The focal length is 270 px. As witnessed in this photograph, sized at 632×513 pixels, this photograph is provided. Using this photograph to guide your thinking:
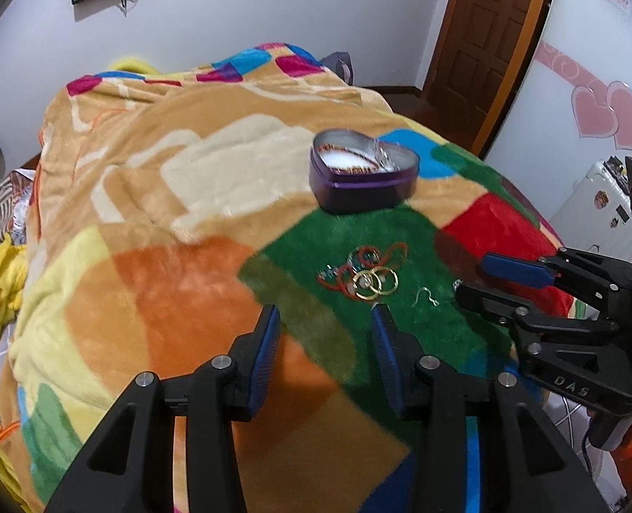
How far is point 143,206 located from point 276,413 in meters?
0.205

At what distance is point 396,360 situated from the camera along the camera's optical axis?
83 millimetres

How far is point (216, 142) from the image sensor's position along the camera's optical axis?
26.1cm

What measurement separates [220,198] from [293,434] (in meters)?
0.188

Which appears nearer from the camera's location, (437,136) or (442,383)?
(442,383)

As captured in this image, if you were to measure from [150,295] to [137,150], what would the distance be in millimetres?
221

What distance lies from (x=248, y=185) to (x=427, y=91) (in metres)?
2.193

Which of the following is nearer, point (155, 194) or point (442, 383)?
point (442, 383)

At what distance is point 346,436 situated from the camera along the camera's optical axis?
103mm

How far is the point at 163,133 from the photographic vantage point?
0.832ft

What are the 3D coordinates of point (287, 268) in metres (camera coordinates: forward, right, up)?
(0.174, -0.019, -0.008)

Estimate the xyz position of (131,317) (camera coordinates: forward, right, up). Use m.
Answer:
(0.109, -0.093, -0.032)

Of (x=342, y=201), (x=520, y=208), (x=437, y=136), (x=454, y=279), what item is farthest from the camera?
(x=437, y=136)

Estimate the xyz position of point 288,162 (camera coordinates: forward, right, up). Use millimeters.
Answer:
(253, -28, 93)

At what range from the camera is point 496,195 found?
0.239m

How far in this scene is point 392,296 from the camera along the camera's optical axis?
6.52 inches

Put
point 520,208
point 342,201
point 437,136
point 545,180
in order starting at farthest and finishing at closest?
point 545,180, point 437,136, point 520,208, point 342,201

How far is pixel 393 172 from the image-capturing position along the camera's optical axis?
19.2 cm

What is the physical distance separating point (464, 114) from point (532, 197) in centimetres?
102.5

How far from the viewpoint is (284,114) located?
0.992 feet

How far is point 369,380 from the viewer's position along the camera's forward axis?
5.01 inches

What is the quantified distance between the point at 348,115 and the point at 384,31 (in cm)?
166.5

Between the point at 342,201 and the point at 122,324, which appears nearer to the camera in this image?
the point at 122,324
